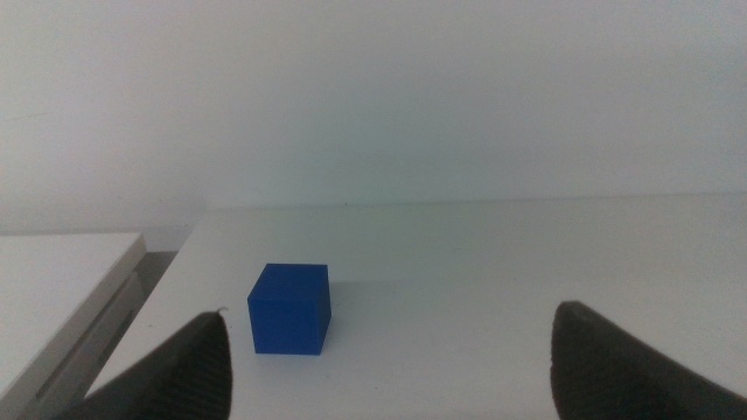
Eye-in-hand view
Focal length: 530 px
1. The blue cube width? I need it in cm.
about 6.3 cm
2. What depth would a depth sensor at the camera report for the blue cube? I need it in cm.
about 38.6 cm
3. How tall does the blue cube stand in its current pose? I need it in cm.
about 5.4 cm
